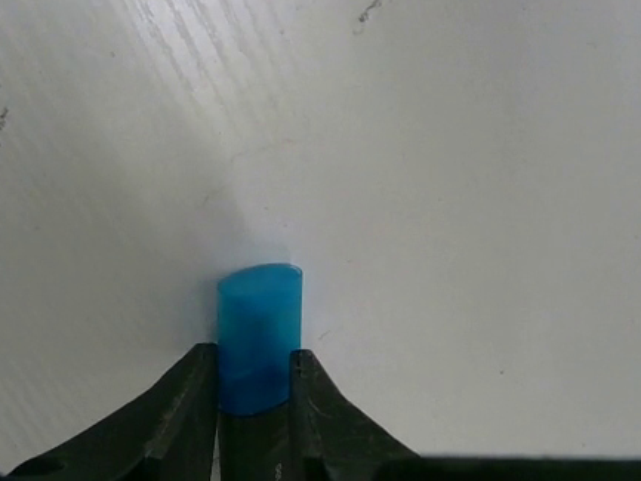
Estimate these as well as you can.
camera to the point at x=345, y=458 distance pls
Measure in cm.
Approximately 7.6 centimeters
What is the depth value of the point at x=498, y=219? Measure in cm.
Approximately 17.3 centimeters
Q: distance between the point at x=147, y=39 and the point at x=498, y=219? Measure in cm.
Approximately 10.7 centimeters
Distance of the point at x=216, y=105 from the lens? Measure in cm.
Approximately 13.3 centimeters
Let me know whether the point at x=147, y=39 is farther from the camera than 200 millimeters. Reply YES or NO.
NO
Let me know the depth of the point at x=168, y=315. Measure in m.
Approximately 0.144 meters
